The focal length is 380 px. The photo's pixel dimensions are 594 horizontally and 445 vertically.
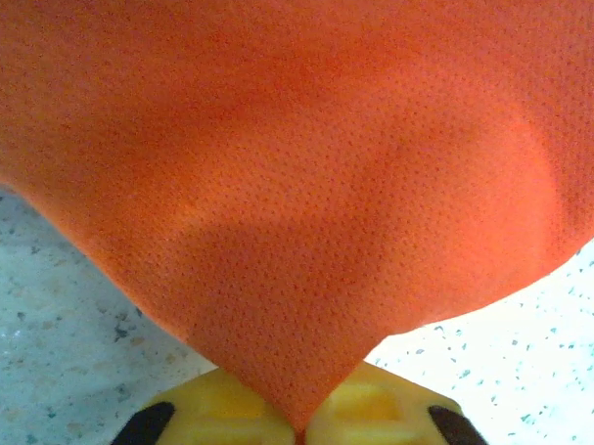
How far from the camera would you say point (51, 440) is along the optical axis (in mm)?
84

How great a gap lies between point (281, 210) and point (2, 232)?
0.054 meters

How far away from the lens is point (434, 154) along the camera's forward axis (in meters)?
0.079

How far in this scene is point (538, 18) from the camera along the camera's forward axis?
0.274ft

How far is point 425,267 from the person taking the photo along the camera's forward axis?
76 millimetres

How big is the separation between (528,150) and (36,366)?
11.8 centimetres

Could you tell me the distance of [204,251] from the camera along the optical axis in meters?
0.071

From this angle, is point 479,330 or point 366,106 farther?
point 479,330

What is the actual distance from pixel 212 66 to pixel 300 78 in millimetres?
18

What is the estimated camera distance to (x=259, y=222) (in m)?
0.072

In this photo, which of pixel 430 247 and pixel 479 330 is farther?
pixel 479 330

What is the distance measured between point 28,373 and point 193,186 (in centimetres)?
5.5

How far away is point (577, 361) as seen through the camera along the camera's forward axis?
13.5cm

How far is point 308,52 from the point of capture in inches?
3.04

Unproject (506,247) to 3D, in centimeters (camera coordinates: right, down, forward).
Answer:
(4.7, 0.6, 8.5)

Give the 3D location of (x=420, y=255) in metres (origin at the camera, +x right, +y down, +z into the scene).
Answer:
(0.024, 0.007, 0.076)

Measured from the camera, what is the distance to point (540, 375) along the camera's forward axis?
5.13 inches

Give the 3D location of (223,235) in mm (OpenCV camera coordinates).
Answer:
(-14, 2, 71)

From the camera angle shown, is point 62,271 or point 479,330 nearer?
point 62,271

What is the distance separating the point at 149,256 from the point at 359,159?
0.044 m

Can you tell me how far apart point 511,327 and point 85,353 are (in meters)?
0.121
